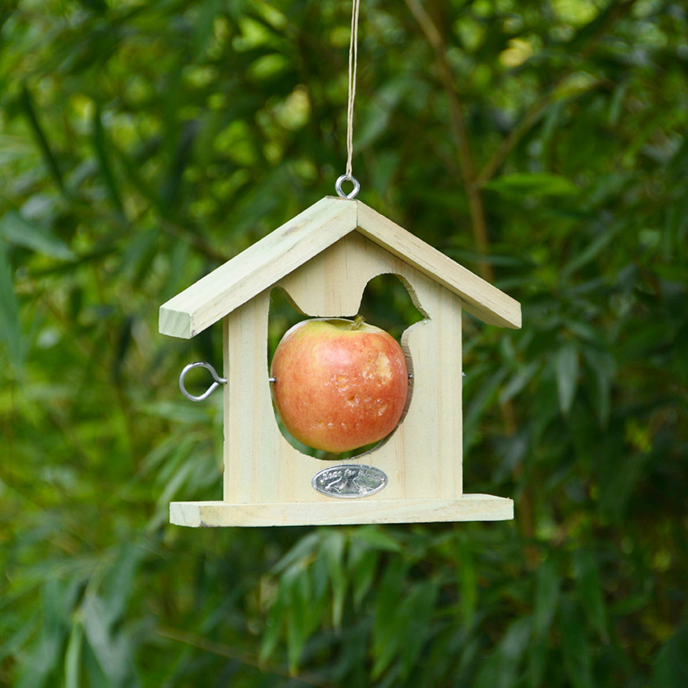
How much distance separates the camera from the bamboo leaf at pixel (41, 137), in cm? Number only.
99.5
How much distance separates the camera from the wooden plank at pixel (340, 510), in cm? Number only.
68.7
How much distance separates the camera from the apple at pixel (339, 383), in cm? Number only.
68.4
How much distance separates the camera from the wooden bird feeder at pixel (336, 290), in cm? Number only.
71.6
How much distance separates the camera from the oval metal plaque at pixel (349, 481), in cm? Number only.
70.6
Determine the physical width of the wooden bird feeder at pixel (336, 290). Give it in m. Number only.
0.183
